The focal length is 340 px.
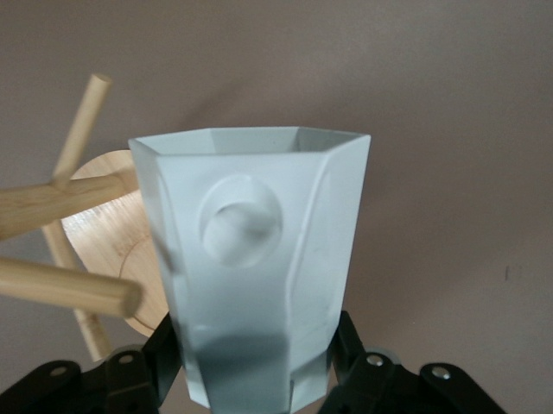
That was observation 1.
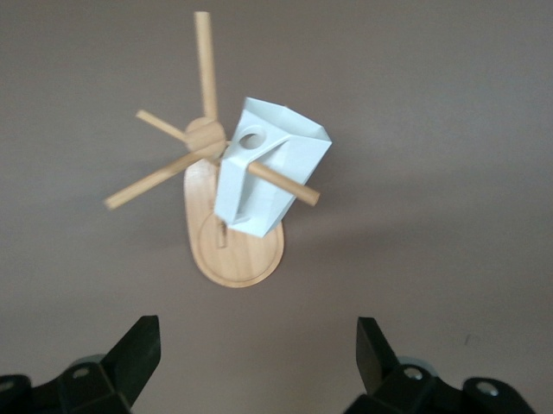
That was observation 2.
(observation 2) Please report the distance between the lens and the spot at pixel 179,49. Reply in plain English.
The spot at pixel 179,49 sits 48.0 cm from the camera.
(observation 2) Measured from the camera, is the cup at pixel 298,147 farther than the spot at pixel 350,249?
no
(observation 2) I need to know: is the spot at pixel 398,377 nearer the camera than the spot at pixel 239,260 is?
yes
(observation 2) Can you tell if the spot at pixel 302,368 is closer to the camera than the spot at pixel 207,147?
no
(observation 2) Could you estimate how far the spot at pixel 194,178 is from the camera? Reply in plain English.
Measured from the camera, the spot at pixel 194,178 is 48.7 cm away.
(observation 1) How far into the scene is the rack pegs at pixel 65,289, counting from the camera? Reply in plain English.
Relative to the camera, the rack pegs at pixel 65,289 sits at a depth of 8.3 cm.
